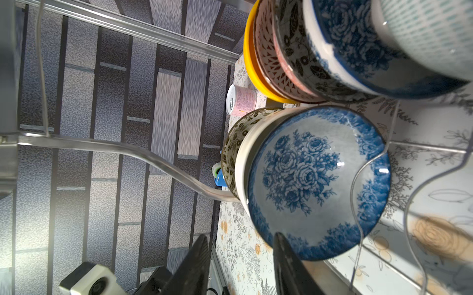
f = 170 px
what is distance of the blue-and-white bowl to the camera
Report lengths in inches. The depth at the blue-and-white bowl is 6.9 inches.
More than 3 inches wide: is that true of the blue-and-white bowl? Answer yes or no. Yes
